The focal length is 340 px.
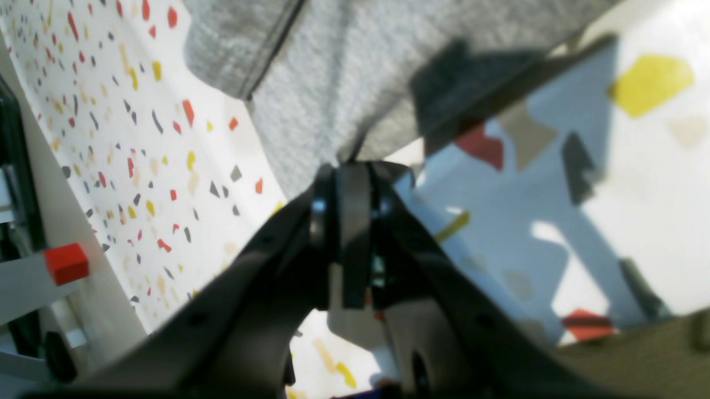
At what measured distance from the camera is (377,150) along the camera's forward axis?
109mm

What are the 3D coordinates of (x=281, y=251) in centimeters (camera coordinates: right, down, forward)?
(-1.8, 1.3, 8.2)

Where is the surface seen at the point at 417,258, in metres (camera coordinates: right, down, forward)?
(0.015, 0.014, 0.080)

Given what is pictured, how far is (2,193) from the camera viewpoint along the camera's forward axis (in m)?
0.35

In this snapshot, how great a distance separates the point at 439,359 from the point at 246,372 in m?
0.04

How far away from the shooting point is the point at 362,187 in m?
0.09

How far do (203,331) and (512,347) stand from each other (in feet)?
0.18

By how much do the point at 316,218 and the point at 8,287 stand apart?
0.46 metres

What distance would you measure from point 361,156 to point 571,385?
0.08 metres

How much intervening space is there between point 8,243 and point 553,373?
0.60m

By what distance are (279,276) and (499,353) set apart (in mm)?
48

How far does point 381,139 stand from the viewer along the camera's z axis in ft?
0.35

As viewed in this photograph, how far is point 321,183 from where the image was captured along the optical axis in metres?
0.10

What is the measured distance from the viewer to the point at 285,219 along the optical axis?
0.09m

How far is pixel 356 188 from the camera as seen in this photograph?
9.4 centimetres

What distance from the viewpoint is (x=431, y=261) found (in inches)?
3.12

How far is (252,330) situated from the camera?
6.8 centimetres

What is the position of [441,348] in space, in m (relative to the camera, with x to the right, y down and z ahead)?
(0.017, 0.029, 0.066)
